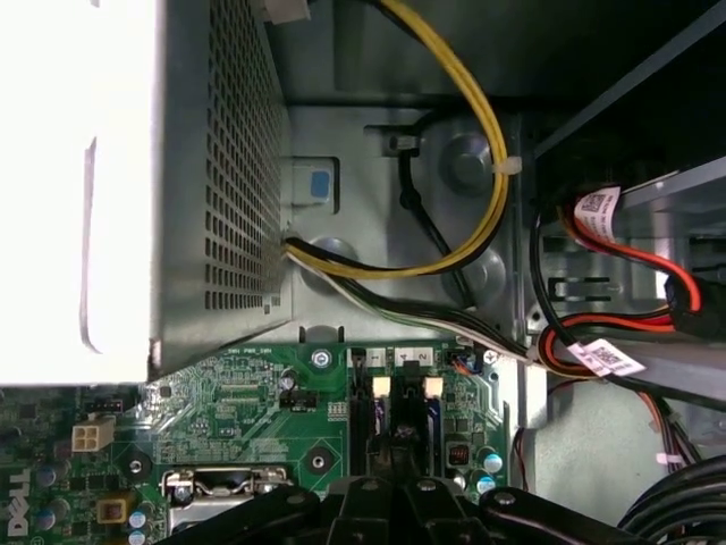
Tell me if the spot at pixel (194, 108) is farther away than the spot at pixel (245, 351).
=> no
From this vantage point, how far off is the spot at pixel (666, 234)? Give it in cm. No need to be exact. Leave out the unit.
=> 20
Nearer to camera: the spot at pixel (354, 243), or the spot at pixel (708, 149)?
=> spot at pixel (708, 149)
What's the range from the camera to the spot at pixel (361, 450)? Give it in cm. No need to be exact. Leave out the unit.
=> 19
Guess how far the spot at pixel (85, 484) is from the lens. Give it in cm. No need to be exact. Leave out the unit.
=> 18
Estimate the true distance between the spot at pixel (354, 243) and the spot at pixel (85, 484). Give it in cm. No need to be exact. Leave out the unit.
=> 15
